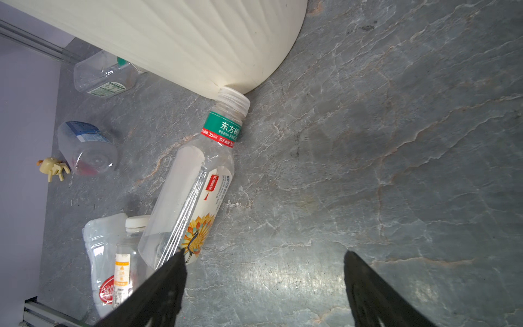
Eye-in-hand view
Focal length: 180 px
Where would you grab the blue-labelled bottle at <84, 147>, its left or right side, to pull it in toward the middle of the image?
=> right
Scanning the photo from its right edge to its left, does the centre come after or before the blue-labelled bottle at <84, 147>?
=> before
